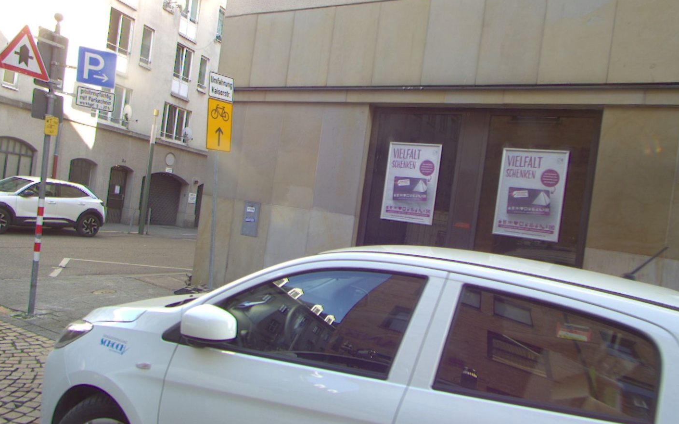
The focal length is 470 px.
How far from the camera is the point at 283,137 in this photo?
613cm

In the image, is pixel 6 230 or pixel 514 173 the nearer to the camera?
pixel 514 173

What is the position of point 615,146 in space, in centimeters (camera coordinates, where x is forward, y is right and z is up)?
(436, 252, 58)

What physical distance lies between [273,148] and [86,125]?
14.2 metres

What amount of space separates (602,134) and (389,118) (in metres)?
2.20

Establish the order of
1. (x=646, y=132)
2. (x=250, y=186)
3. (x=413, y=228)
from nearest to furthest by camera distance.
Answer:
(x=646, y=132) → (x=413, y=228) → (x=250, y=186)

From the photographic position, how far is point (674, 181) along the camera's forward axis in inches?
162

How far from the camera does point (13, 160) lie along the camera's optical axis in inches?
612

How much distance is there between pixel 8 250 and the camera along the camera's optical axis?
31.1ft

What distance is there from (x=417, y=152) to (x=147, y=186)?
14.4m

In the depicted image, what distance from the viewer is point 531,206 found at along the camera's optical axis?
15.7 ft

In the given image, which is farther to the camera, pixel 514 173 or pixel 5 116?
pixel 5 116

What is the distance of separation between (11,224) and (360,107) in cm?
1128

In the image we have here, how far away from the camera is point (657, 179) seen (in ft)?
13.7

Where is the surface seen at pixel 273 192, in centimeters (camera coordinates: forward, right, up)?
(614, -86, 25)

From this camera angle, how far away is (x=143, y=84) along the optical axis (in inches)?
770

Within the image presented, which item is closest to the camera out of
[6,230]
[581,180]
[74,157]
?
[581,180]

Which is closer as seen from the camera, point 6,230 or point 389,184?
point 389,184

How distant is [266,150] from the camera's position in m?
6.23

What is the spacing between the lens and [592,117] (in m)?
4.59

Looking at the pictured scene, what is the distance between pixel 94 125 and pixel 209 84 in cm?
1402

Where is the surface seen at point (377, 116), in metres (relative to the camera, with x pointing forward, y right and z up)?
(5.68, 0.46, 1.10)

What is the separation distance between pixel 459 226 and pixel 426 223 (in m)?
0.37
